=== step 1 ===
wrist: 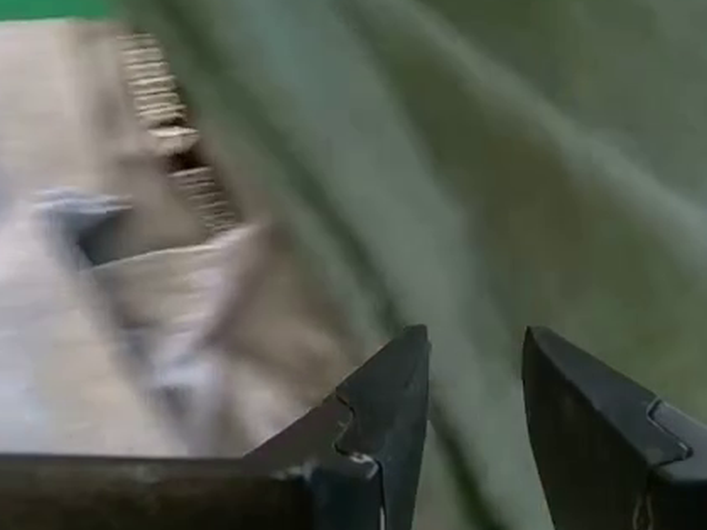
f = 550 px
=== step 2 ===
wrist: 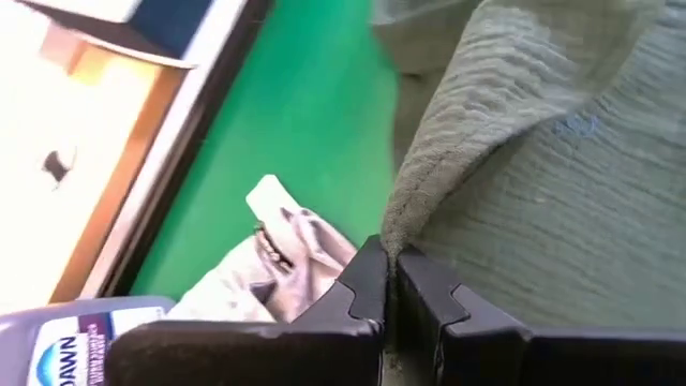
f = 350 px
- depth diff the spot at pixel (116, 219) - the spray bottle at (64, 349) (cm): 17
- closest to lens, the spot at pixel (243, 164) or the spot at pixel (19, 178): spot at pixel (243, 164)
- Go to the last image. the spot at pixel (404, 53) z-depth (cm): 29
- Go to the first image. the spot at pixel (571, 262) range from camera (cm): 18
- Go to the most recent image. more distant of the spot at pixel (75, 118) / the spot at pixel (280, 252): spot at pixel (75, 118)
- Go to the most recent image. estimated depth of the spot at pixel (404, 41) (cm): 29
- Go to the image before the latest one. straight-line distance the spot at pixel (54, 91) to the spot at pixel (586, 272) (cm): 17
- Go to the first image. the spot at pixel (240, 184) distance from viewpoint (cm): 16
